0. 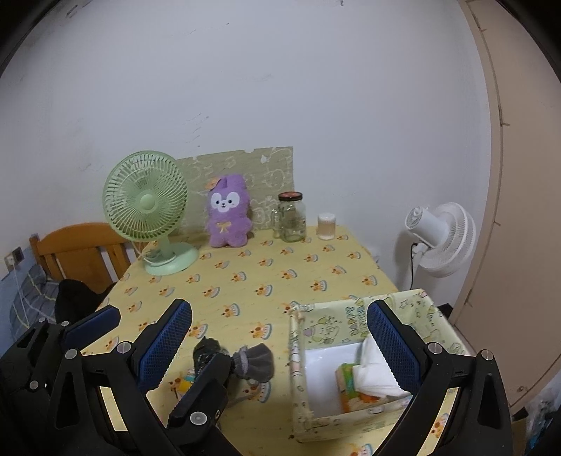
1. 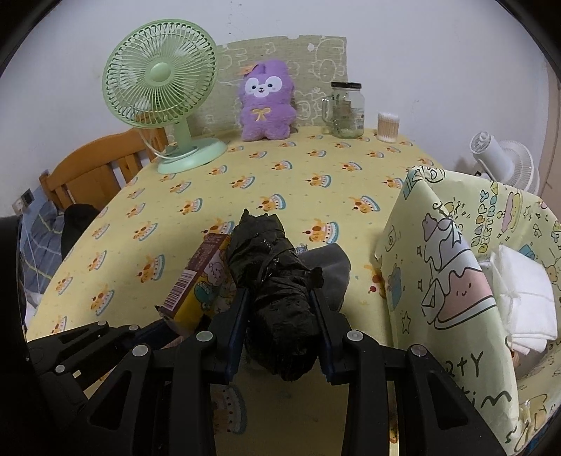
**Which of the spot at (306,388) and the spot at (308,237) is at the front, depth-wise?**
The spot at (306,388).

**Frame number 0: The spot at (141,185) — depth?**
15.4 in.

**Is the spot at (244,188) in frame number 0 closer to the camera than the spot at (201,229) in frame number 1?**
No.

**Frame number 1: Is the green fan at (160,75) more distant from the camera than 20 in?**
No.

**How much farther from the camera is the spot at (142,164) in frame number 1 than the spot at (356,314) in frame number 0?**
14.4 in.

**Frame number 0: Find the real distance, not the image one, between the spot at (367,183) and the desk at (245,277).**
21.1 in.

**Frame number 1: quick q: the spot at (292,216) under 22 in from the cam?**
Yes.

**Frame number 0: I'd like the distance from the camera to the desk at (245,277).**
19.6 in.

